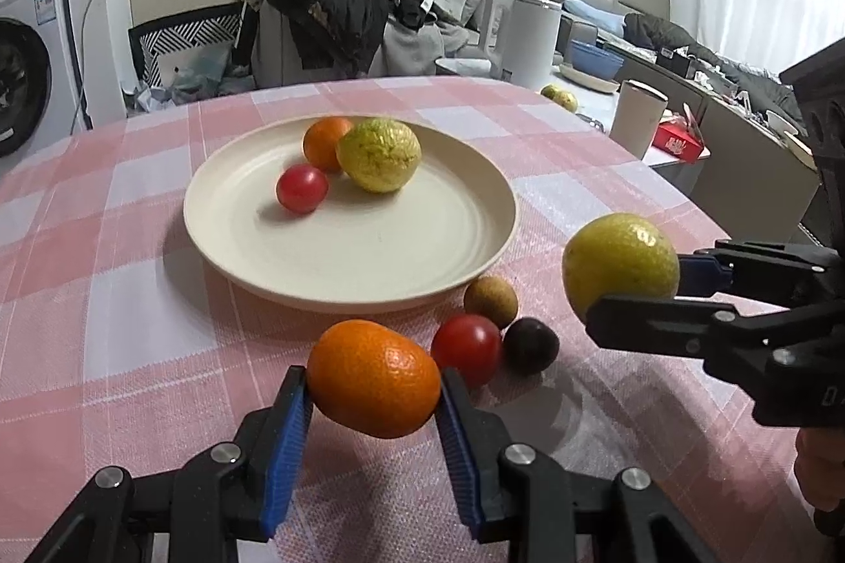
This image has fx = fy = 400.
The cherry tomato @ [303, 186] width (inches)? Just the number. 1.4
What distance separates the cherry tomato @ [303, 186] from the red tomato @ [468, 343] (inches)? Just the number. 6.3
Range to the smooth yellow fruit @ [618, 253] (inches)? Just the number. 5.3
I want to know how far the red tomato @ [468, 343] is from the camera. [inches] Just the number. 7.1
